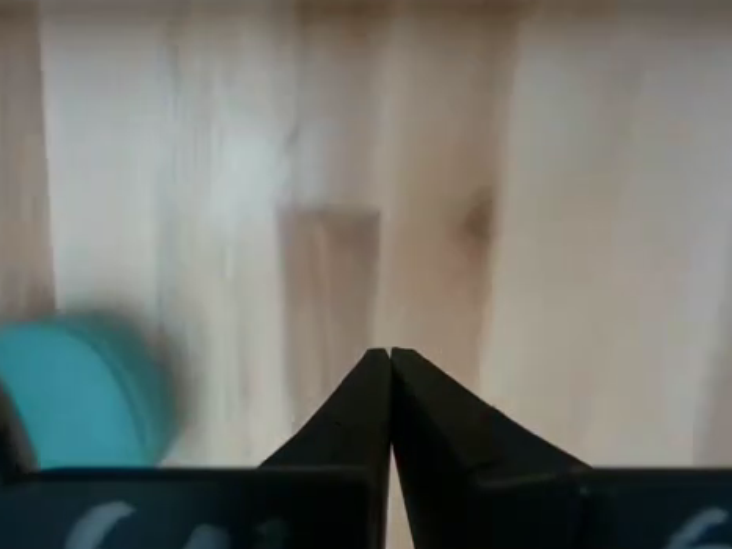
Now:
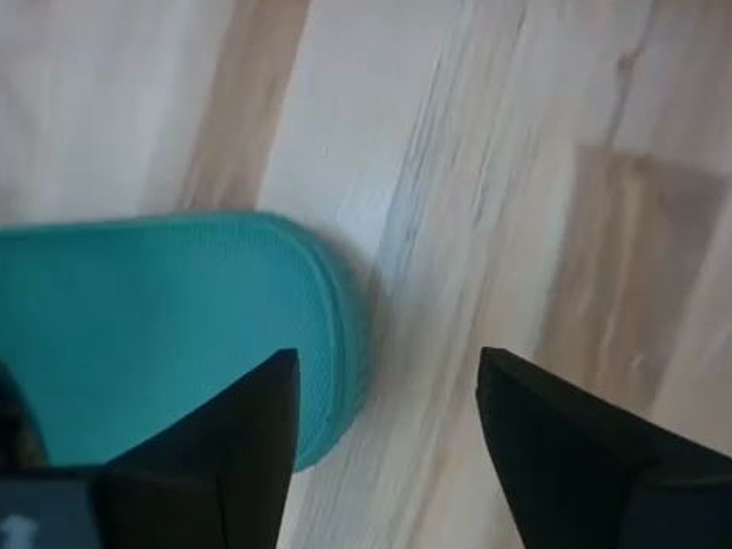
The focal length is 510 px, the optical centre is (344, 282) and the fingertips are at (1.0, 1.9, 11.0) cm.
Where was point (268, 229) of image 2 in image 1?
[71, 340]
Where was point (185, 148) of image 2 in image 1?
out of view
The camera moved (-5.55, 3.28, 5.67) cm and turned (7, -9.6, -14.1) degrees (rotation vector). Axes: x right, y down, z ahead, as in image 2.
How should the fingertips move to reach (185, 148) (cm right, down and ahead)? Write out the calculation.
Match in image 1: out of view, so can't triangulate
Estimated depth ≈ 17.8 cm
Right of the camera = (x − centre x) × depth ÷ focal length = (185 − 344) × 17.8 ÷ 510 = -5.5 cm
Down from the camera = (y − centre y) × depth ÷ focal length = (148 − 282) × 17.8 ÷ 510 = -4.7 cm
Offset = (right, down, depth) − fingertips = (-5.5, -4.7, 17.8) − (1.0, 1.9, 11.0) = (-6.5, -6.6, 6.8) cm
Would closing now pinch that exact spot? no
